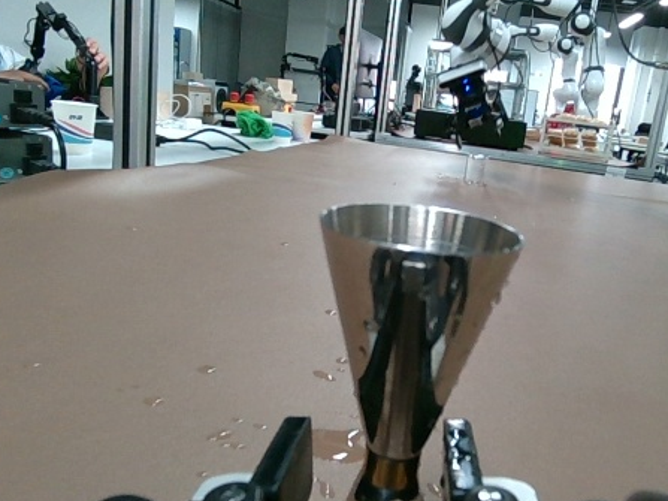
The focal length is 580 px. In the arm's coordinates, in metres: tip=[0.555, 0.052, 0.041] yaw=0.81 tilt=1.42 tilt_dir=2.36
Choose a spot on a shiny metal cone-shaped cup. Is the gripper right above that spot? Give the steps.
Shiny metal cone-shaped cup: at (416, 311)
Where the gripper would land: (376, 469)
Gap right in the picture ≈ 0.005 m
Gap up in the picture ≈ -0.040 m (as if seen from straight overhead; perspective puts the point's pixel above the landing spot)
Picture right, in the arm's axes = (cos(yaw), sin(yaw)) = (cos(0.81), sin(0.81)) = (0.689, 0.724)
Picture up, in the arm's axes = (-sin(yaw), cos(yaw)) = (-0.724, 0.689)
Move = gap right × picture right + gap up × picture up = 0.005 × (0.689, 0.724) + (-0.040) × (-0.724, 0.689) = (0.032, -0.024) m
Goal = tip + move = (0.555, 0.052) + (0.032, -0.024) = (0.587, 0.028) m
Length of the move = √(0.032² + (-0.024)²) = 0.040 m
Lined up (within 0.02 m)? 0.040 ≥ 0.02, so no
